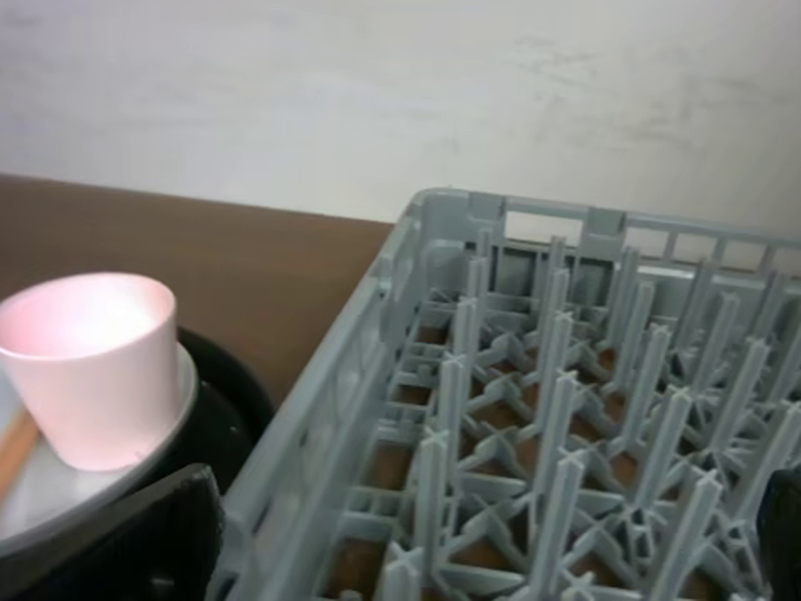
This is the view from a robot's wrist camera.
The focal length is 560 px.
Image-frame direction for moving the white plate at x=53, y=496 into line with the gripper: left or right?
Right
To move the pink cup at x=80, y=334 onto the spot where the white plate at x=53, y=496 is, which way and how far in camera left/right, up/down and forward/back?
0.2 centimeters to the left, 8.0 centimeters down, 1.6 centimeters back
